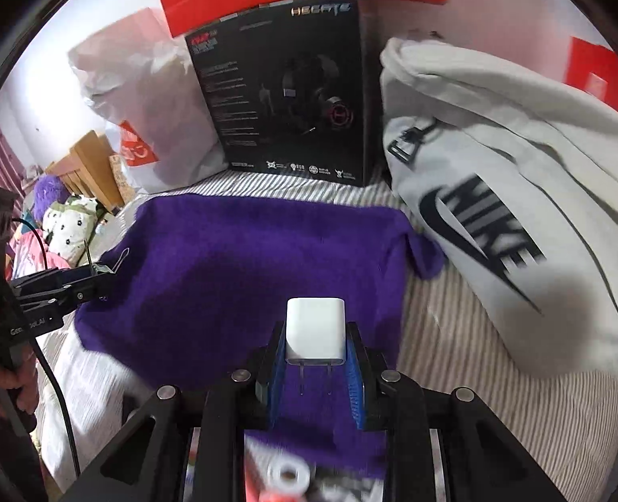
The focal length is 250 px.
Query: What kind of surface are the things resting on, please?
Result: A light, striped fabric cover
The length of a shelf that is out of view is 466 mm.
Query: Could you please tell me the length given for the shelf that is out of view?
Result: The shelf's length is given as 466 mm.
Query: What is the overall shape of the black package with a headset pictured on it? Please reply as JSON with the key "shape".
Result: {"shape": "rectangular box"}
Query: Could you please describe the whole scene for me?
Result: A gripper with dark arms and blue pads holds a small white plug above a purple cloth. Around the cloth are a black headset box, a white plastic bag and a pale grey Nike bag, all on a striped fabric surface. At the left edge, a hand holds another dark gripper-like device.
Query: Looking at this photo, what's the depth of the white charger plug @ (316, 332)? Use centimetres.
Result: ~10.0 cm
